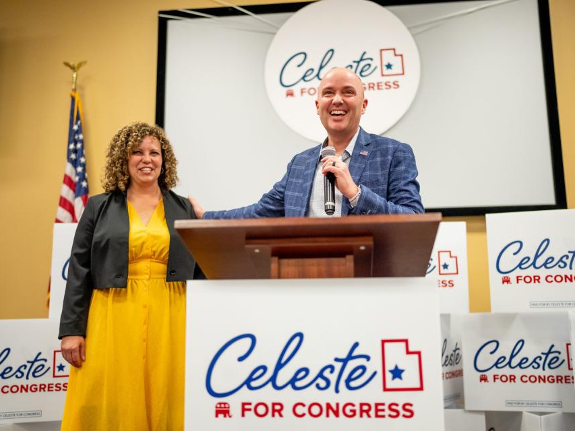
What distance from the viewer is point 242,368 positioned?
3.81 feet

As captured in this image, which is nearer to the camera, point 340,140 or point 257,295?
point 257,295

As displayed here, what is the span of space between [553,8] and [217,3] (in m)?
2.27

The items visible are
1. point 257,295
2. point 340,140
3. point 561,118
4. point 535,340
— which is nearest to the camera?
point 257,295

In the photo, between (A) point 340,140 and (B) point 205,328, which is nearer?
(B) point 205,328

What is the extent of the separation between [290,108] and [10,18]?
221 centimetres

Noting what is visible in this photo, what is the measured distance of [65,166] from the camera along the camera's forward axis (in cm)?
378

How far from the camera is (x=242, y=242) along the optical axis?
1.26 metres

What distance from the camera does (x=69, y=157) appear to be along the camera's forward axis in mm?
3611

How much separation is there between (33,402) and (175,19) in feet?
8.54

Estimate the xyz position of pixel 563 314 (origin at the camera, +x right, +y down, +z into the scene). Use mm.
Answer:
(1206, 435, 2325)

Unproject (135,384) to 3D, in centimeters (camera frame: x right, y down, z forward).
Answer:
(-59, 65, 210)

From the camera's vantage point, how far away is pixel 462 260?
2.66 meters

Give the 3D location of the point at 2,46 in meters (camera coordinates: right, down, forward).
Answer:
(-2.07, -1.23, 3.96)

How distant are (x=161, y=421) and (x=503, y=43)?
302 centimetres

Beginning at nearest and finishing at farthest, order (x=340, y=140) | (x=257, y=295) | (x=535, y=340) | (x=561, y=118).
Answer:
1. (x=257, y=295)
2. (x=340, y=140)
3. (x=535, y=340)
4. (x=561, y=118)

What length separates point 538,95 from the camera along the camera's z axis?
3.38 meters

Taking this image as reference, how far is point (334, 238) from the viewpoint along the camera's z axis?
1.21 metres

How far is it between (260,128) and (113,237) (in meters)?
1.61

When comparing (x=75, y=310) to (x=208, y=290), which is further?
(x=75, y=310)

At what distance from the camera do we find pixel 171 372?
2.16 meters

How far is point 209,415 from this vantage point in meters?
1.15

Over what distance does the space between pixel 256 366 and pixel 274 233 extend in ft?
0.95
